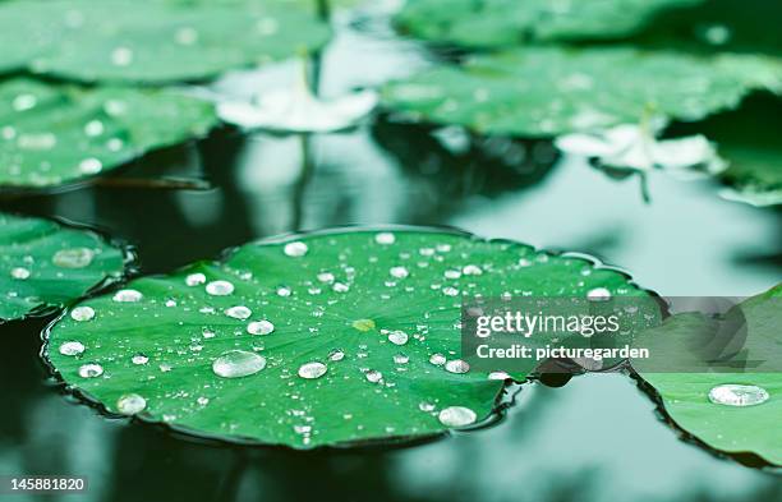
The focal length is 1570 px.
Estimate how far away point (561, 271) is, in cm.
57.2
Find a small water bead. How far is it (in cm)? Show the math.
Pixel: (737, 395)
Edges: (709, 395), (769, 396)
Size in pixels = sqrt((769 - 709)^2 + (396 - 395)^2) = 60 px
True size ≈ 1.9 cm
Depth = focal length * true size / size in pixels = 1570 * 1.9 / 60 = 49.7 cm
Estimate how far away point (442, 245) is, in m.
0.595
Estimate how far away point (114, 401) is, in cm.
49.9
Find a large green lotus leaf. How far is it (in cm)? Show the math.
Pixel: (311, 331)
Edges: (55, 367), (643, 295)
Size in pixels = sqrt((643 - 55)^2 + (367 - 295)^2) = 592 px
True size ≈ 19.9 cm
Depth = focal length * true size / size in pixels = 1570 * 19.9 / 592 = 52.8 cm
